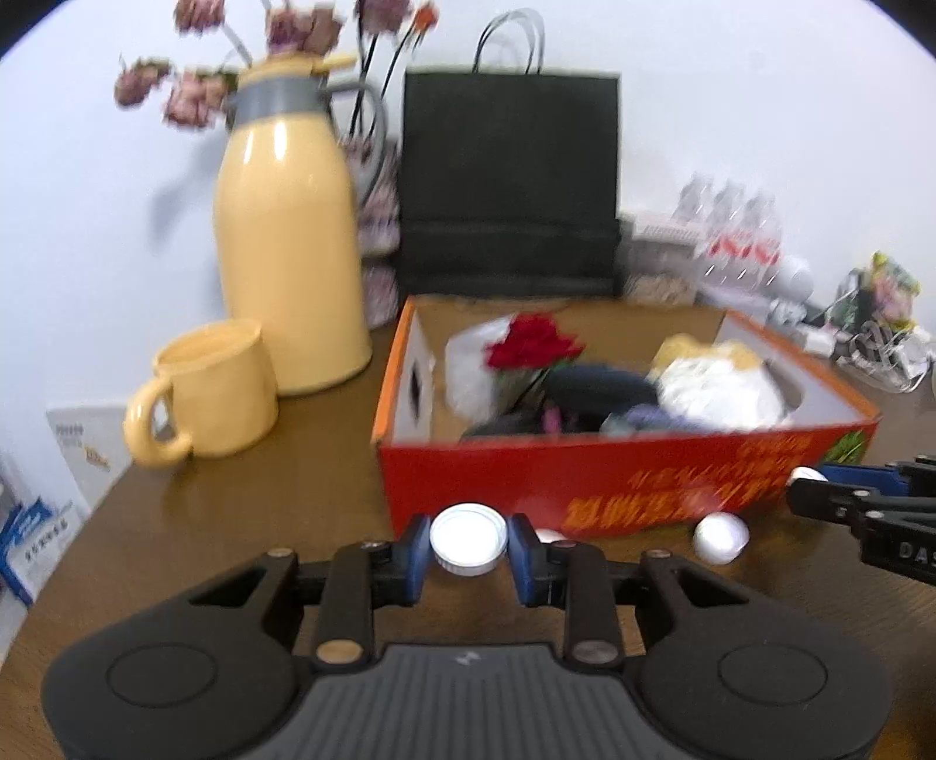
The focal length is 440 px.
- In the picture, is moving to the yellow mug from the centre a move towards or away from the left edge?
- Towards
- Gust hitting the yellow mug on its outward-facing side: would it move right or left in the photo?
- Right
- Suppose a cable pulls the red flower at (536,342) and the white bottle cap at (468,544) toward the lens at the same speed. Does the red flower at (536,342) arrive first?
- No
